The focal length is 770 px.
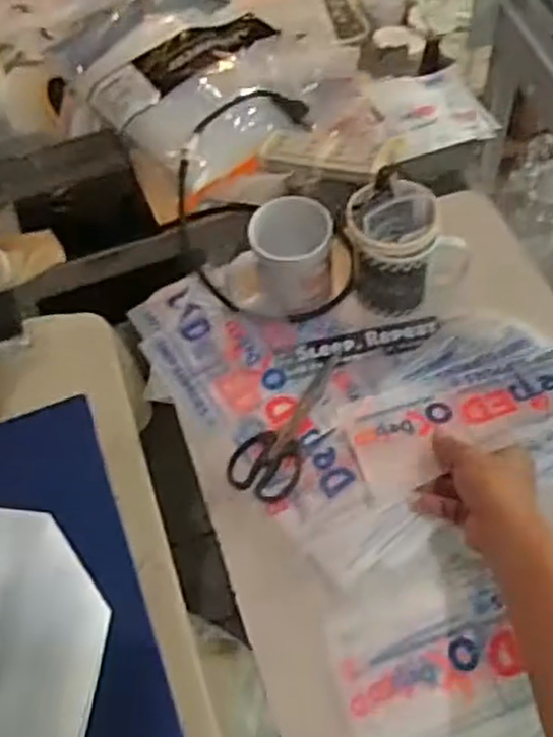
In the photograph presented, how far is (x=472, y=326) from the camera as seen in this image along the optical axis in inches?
29.89

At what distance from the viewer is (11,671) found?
505 mm

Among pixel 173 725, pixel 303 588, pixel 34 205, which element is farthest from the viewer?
pixel 34 205

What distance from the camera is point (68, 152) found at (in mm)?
922

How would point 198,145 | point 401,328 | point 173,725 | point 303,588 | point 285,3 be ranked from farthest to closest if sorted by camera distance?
point 285,3 → point 198,145 → point 401,328 → point 303,588 → point 173,725

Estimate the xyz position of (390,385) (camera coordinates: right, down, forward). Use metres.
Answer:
(0.107, 0.016, 0.712)

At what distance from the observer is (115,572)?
0.54 metres

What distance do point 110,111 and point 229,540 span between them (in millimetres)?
533

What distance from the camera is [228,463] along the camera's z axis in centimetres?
71.2

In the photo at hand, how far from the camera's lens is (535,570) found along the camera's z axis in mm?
476

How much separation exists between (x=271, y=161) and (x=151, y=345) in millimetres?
255

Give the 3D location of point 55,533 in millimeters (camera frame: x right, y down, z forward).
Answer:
(-155, 115, 550)

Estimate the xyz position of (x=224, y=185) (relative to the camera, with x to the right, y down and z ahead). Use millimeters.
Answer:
(-58, -205, 855)

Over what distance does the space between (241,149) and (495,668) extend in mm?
598

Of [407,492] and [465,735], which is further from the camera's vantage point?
[407,492]

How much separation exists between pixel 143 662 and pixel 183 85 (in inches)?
25.64

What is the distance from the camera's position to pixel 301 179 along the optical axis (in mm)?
837

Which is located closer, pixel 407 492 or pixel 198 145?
pixel 407 492

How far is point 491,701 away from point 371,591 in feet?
0.40

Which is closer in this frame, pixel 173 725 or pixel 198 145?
pixel 173 725

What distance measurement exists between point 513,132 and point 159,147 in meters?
0.76

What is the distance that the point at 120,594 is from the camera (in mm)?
536

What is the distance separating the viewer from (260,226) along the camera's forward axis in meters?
0.73
